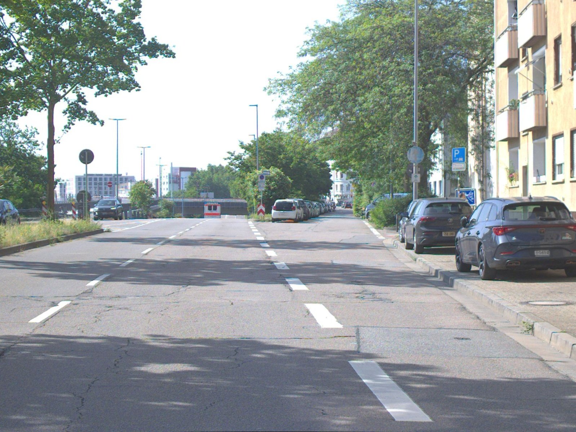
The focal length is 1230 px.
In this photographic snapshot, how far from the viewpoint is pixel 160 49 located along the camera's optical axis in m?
44.3

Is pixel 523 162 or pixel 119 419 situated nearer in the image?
pixel 119 419

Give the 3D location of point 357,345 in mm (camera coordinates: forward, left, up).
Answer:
(12757, -718, -1333)

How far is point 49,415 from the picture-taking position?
27.9 ft

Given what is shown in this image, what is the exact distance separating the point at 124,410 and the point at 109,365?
2218 millimetres

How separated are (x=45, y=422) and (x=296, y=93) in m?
58.8

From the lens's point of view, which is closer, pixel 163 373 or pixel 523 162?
pixel 163 373

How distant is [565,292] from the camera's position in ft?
61.4

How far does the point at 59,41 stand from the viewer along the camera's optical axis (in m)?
43.0

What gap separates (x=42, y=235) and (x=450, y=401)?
2655cm

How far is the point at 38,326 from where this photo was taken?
1395 cm

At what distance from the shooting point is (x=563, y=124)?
36994 mm

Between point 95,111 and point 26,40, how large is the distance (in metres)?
3.75

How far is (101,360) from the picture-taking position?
37.1 feet

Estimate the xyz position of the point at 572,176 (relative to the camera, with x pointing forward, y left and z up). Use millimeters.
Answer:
(36305, -8350, 1136)

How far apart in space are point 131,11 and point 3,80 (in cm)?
547

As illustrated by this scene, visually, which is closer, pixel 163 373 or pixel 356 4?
pixel 163 373

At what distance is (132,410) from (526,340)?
20.7 ft

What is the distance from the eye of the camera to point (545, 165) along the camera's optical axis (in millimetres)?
40551

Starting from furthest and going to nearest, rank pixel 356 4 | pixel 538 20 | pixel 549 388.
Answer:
1. pixel 356 4
2. pixel 538 20
3. pixel 549 388

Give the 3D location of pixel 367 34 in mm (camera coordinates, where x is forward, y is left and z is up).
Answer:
(60324, -3860, 8811)

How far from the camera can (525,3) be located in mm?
46195

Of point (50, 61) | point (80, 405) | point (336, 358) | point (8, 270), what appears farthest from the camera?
point (50, 61)
